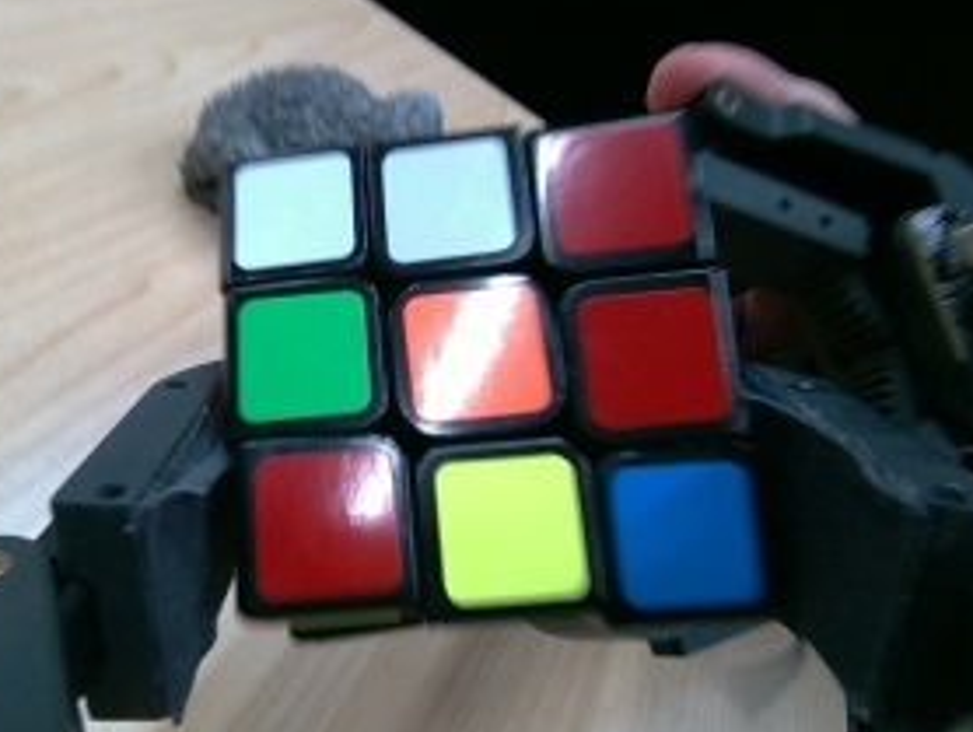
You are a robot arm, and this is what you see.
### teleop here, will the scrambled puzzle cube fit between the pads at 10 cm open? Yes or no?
Yes

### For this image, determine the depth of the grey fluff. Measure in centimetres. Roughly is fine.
Approx. 27 cm

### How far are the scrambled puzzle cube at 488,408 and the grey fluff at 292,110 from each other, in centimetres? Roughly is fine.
Approx. 22 cm

